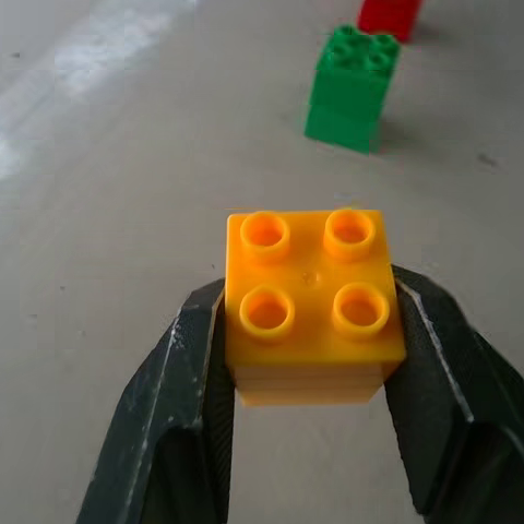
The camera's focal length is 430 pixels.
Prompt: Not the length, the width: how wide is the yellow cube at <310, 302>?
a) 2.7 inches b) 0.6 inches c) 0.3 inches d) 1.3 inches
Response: d)

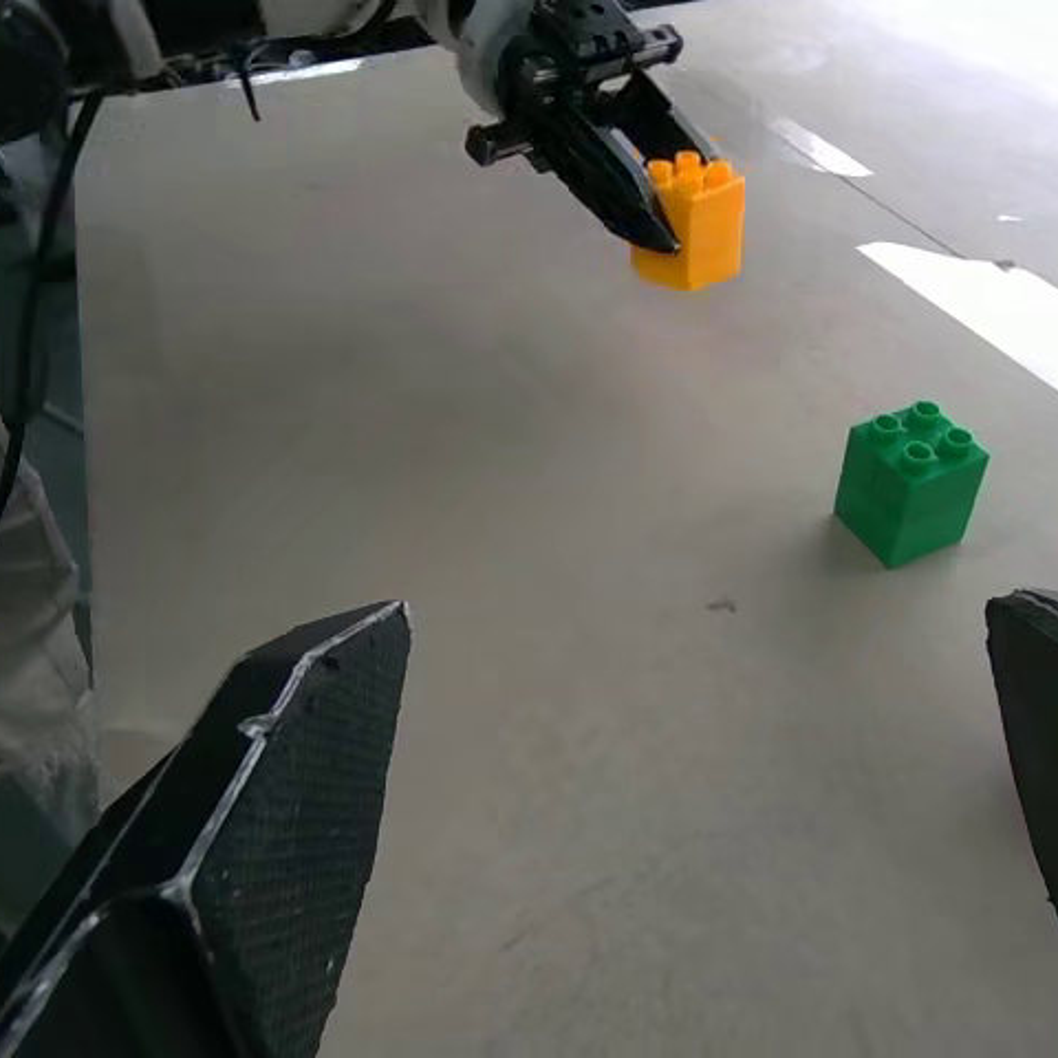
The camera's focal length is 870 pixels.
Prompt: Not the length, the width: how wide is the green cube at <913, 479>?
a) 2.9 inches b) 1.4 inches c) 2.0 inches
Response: c)

